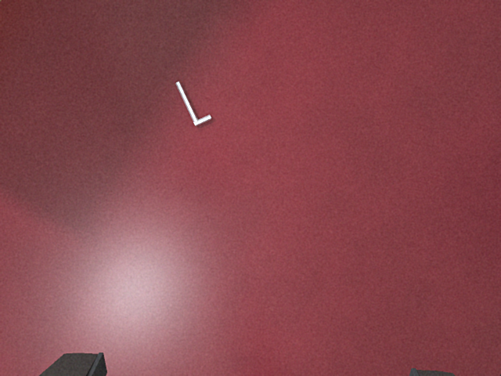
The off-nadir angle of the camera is 12°.
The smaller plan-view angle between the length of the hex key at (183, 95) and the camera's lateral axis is 66°.
